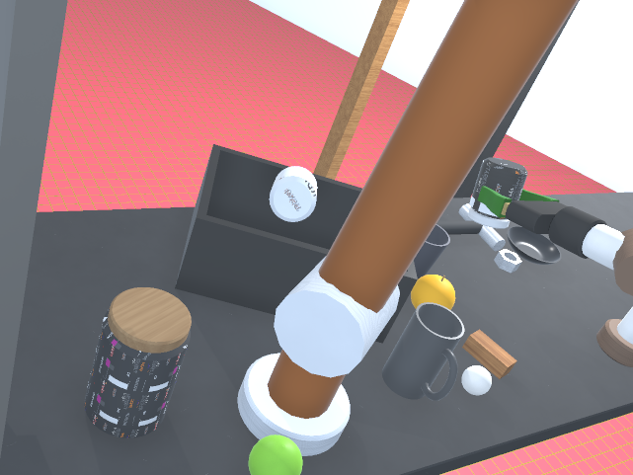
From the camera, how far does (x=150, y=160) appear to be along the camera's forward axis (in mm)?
2642

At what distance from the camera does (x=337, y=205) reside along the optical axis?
43.63 inches

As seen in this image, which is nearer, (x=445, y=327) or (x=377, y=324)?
(x=377, y=324)

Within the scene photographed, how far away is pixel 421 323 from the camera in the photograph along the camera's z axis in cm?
89.1

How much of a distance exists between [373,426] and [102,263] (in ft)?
1.35

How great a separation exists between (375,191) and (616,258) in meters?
0.44

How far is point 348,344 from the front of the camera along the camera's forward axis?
709 millimetres

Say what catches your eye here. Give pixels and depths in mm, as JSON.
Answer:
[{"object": "ball", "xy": [476, 380], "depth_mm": 971}, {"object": "block", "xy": [489, 354], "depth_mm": 1044}, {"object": "jar", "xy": [501, 183], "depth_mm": 1102}, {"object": "mug", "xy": [425, 353], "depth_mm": 900}]

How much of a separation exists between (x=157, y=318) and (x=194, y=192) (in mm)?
1913

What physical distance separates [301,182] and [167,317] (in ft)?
1.09

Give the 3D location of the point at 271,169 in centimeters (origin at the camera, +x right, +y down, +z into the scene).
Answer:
(-6.8, -10.2, 107.1)

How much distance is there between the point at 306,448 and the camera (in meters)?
0.80

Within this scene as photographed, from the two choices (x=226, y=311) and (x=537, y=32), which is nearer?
(x=537, y=32)

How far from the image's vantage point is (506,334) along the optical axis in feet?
3.74

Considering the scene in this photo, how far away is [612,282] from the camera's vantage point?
139.9 cm

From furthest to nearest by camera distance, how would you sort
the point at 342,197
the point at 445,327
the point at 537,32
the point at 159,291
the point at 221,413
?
the point at 342,197, the point at 445,327, the point at 221,413, the point at 159,291, the point at 537,32

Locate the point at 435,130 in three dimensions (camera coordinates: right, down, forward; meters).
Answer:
(0.099, -0.089, 0.603)

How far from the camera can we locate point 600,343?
119.6 centimetres
